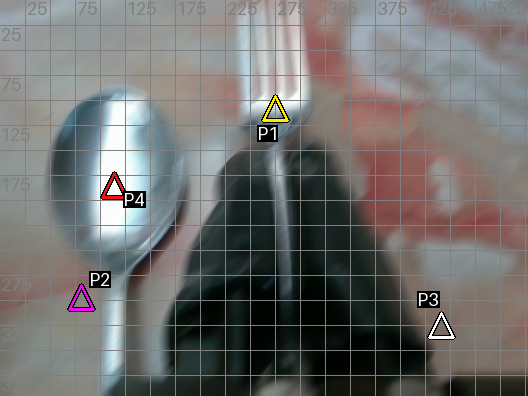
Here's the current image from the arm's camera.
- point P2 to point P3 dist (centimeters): 11
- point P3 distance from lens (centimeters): 10
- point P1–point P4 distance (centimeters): 6
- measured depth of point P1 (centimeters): 13
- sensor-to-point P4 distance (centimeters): 11
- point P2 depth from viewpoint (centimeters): 9
